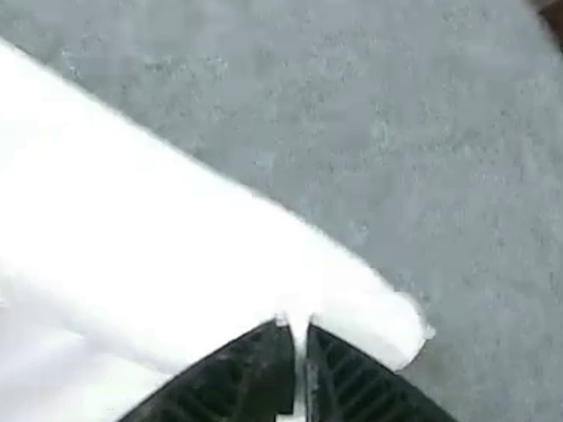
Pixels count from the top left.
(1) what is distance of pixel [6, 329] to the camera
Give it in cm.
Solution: 25.0 centimetres.
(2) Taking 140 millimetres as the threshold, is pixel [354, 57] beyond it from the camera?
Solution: Yep.
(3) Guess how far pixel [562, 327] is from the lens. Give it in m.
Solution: 0.348 metres.
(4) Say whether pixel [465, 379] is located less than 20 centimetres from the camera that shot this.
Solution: Nope.
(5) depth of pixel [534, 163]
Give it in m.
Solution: 0.359 metres.
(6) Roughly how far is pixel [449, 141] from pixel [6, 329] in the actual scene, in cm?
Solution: 22.5 centimetres.
